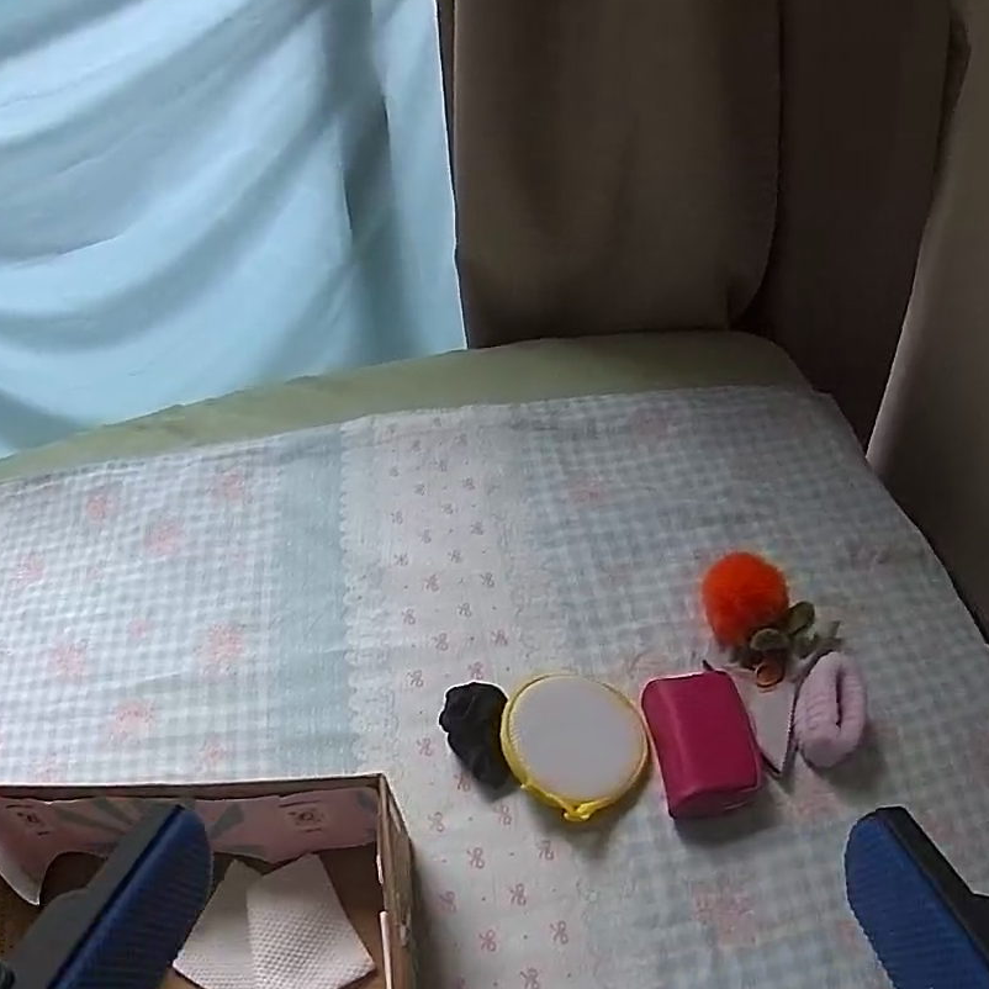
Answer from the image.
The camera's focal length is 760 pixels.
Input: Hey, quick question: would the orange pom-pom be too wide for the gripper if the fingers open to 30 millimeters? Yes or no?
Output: Yes
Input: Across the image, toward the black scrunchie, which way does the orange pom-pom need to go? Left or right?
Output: Left
